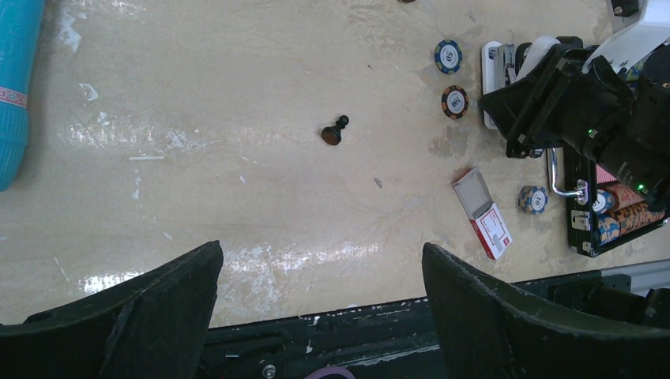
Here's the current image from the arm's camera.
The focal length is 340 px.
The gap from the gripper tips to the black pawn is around 8 in.
